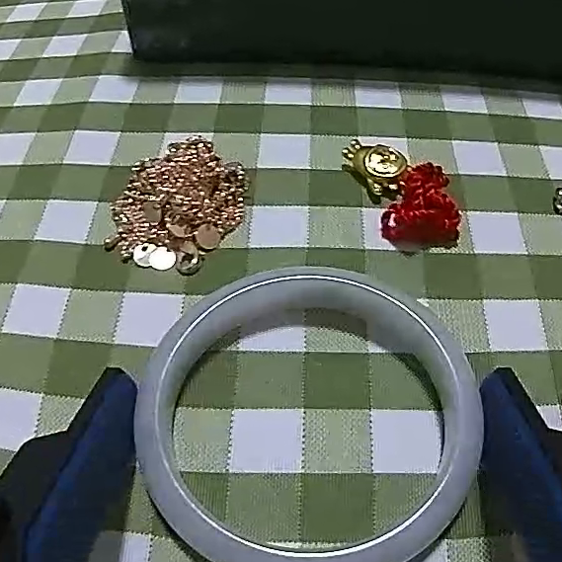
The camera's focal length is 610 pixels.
[request] Horizontally speaking, does the red charm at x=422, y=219 need to move left or right to be in the middle of the image?
[reply] left
[request] Check this for me: is the red charm narrower than 2 inches? Reply YES or NO.
[reply] YES
